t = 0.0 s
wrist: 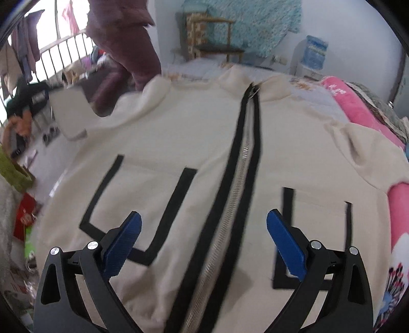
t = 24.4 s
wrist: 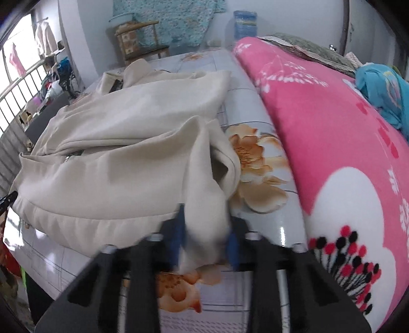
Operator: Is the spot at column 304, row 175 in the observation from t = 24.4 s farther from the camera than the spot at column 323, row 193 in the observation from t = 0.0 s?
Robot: no
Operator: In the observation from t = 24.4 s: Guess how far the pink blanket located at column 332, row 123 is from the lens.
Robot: around 14.7 cm
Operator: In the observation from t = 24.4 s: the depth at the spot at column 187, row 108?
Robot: around 18.8 cm
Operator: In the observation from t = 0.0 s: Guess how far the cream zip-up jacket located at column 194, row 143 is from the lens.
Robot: around 21.9 cm
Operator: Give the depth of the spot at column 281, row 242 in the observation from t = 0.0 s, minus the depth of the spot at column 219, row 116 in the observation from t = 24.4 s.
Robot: -11.3 cm
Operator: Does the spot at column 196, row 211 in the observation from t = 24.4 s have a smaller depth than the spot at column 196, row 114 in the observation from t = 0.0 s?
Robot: yes
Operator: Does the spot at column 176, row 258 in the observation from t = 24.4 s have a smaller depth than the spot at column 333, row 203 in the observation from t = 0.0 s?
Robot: yes
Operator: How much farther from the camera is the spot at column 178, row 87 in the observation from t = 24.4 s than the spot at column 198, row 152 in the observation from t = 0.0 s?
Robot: 3.3 cm
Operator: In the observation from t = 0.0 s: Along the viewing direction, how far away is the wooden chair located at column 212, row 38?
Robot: around 139.4 cm
